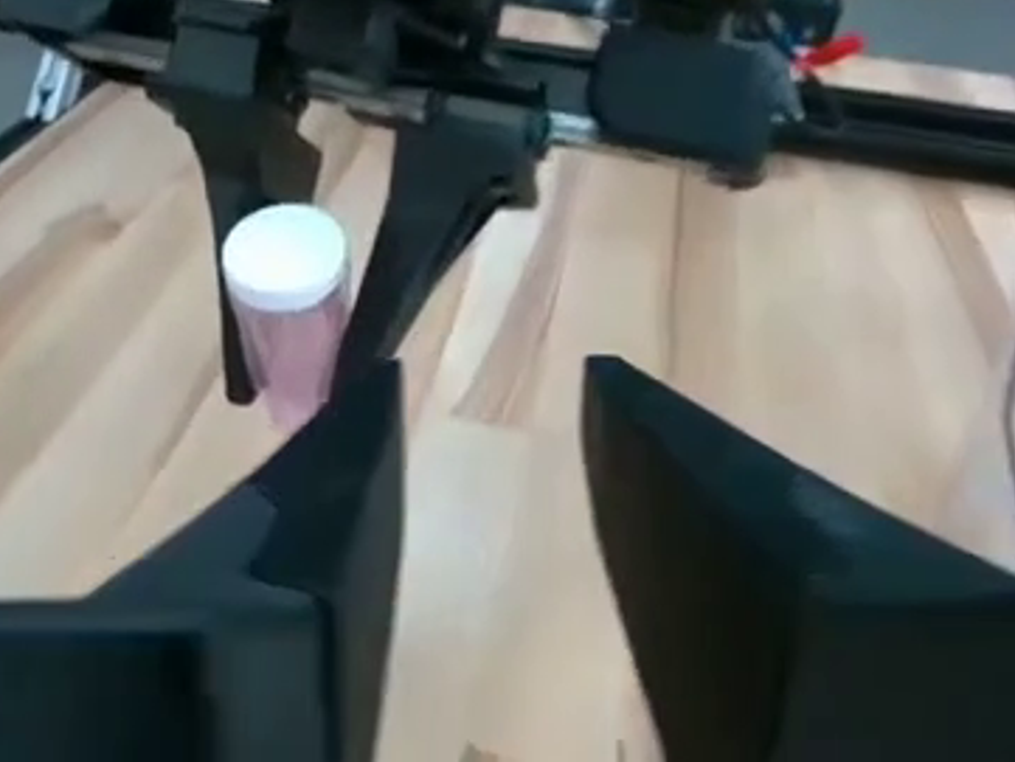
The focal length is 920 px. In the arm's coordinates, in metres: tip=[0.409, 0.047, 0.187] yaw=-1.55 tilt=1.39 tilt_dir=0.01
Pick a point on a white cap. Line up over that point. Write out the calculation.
White cap: at (282, 254)
Where the gripper would land: below the picture
Error right in the picture: about -0.038 m
Error up in the picture: about 0.084 m
Picture right, in the arm's axes = (cos(yaw), sin(yaw)) = (cos(-1.55), sin(-1.55)) = (0.021, -1.000)
Picture up, in the arm's axes = (-sin(yaw), cos(yaw)) = (1.000, 0.021)
Move = error right * picture right + error up * picture up = -0.038 * (0.021, -1.000) + 0.084 * (1.000, 0.021) = (0.083, 0.040) m
Target = tip + move = (0.409, 0.047) + (0.083, 0.040) = (0.492, 0.087) m
Distance to move = sqrt(0.083^2 + 0.040^2) = 0.092 m
Already lined up (within 0.02 m)? 0.092 >= 0.02, so no
